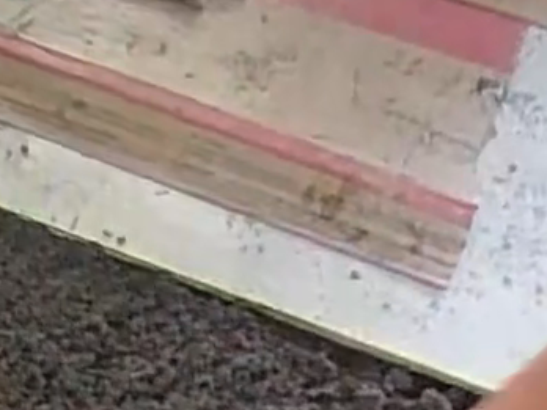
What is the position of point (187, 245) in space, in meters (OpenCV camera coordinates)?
(-0.065, 0.031, 0.771)

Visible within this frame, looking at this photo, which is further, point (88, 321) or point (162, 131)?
point (162, 131)

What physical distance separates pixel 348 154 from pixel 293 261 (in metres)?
0.14

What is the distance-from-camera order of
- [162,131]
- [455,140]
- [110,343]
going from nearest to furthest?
[110,343] < [162,131] < [455,140]

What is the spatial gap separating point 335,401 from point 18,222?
0.27 meters

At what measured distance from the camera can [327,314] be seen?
2.480ft

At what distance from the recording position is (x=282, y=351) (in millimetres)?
717

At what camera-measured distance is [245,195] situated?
83.3 centimetres

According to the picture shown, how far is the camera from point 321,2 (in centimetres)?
111.7

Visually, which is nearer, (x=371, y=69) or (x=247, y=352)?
(x=247, y=352)

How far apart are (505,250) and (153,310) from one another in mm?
294

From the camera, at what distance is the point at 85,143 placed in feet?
2.75

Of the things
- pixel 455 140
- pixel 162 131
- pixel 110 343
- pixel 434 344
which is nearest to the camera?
pixel 110 343

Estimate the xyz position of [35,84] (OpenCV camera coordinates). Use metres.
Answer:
(-0.207, -0.106, 0.868)

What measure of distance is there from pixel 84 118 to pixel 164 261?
171 mm

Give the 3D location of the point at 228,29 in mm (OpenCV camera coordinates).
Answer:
(-46, -179, 1038)

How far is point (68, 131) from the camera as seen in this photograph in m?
0.84

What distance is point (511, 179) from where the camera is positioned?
91.4cm

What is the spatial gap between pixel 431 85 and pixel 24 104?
394mm

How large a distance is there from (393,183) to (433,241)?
0.07m

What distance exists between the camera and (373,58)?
1040 millimetres

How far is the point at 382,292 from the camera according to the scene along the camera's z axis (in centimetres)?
78.1
